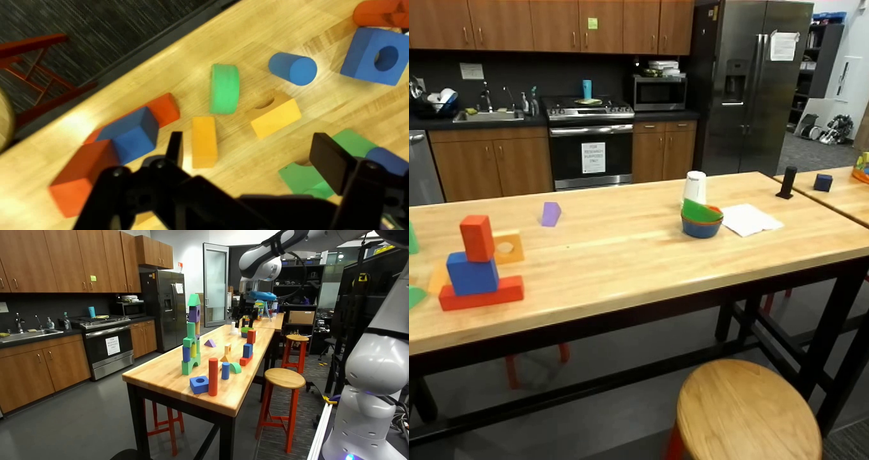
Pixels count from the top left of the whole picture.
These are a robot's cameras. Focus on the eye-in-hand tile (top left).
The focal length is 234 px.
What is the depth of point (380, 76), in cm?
35.9
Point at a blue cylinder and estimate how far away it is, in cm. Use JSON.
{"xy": [302, 70], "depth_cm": 30.1}
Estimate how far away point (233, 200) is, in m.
0.084
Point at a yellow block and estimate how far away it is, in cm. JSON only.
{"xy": [204, 140], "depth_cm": 37.4}
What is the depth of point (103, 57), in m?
1.222
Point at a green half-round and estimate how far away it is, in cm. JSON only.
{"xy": [224, 89], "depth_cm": 34.1}
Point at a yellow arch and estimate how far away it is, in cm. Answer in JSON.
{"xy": [275, 119], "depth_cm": 36.7}
